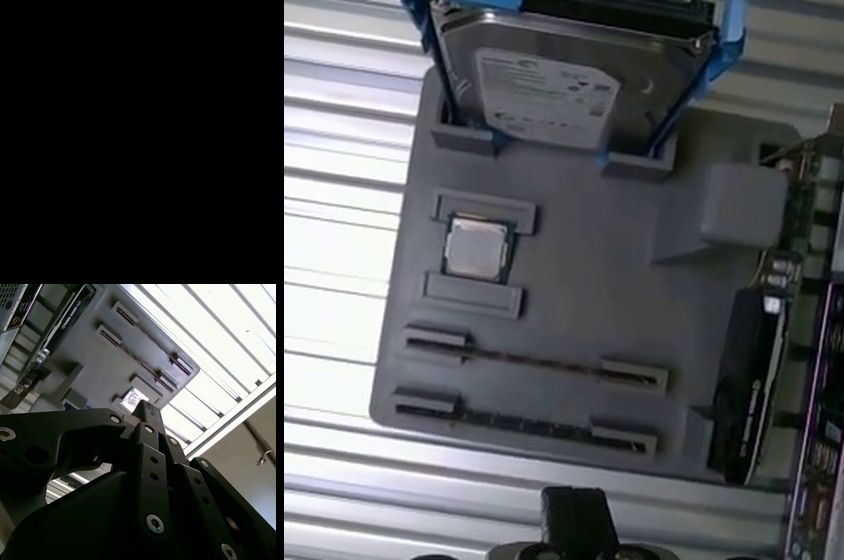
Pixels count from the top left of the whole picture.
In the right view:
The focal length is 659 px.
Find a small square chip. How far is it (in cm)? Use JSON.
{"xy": [479, 248], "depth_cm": 36.4}
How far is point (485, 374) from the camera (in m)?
0.371
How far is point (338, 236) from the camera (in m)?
0.378
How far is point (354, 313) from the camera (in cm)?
37.8
